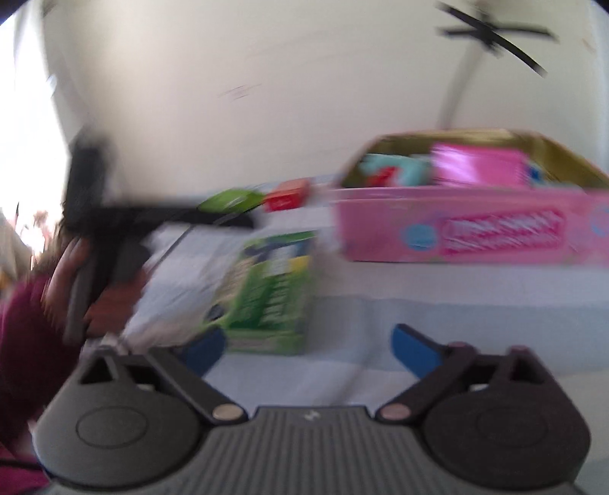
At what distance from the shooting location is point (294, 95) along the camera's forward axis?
1.555 feet

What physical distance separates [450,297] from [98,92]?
3.280 ft

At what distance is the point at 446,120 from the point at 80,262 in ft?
1.81

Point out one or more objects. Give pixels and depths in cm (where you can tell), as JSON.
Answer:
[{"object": "green medicine box", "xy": [266, 293]}, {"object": "striped bedsheet", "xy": [456, 304], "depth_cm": 17.8}]

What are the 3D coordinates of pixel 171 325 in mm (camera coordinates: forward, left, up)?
(231, 128, -57)

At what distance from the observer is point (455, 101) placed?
0.39 m

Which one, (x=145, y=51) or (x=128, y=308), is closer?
(x=128, y=308)

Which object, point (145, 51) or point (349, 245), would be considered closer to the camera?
point (349, 245)

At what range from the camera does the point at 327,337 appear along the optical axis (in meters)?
0.18

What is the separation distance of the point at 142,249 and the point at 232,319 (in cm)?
9.4

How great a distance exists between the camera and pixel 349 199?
0.750 feet

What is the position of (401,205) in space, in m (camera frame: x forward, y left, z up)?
(0.213, -0.070, 0.045)

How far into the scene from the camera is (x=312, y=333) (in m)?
0.19

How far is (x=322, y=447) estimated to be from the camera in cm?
4.6

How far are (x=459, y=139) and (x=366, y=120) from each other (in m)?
0.17

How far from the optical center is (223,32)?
1.364ft

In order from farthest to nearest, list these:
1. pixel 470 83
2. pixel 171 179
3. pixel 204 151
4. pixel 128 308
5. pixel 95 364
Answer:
pixel 171 179 → pixel 204 151 → pixel 470 83 → pixel 128 308 → pixel 95 364

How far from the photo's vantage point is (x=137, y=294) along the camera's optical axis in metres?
0.20
